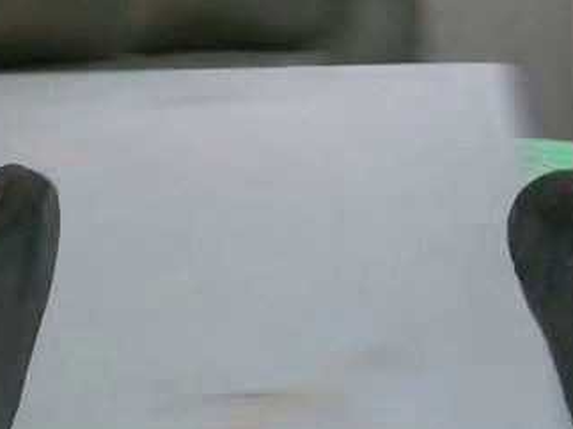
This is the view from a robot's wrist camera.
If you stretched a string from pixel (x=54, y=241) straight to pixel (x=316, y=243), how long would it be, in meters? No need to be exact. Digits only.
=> 0.30
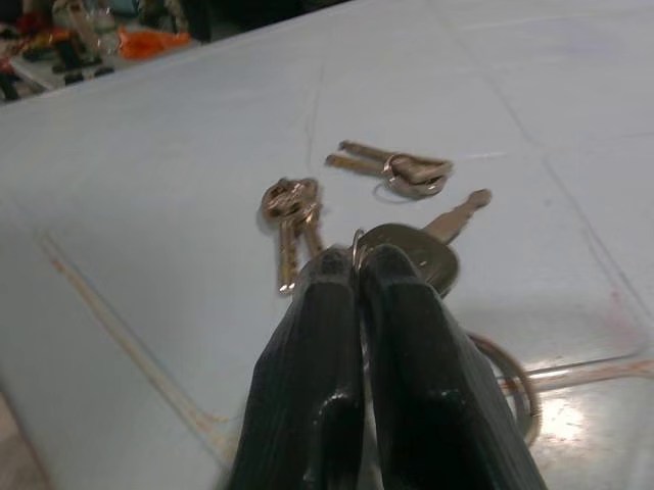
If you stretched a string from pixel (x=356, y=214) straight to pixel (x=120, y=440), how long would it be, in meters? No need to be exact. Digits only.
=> 0.10
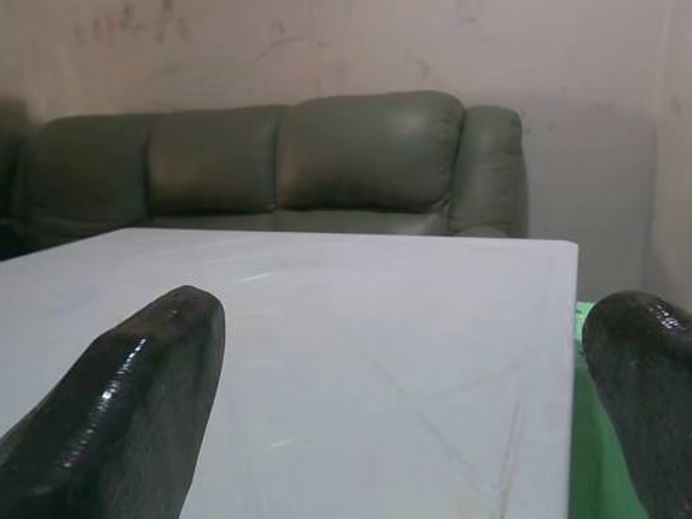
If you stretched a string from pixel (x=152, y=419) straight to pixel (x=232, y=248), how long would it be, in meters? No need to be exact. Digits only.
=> 0.77
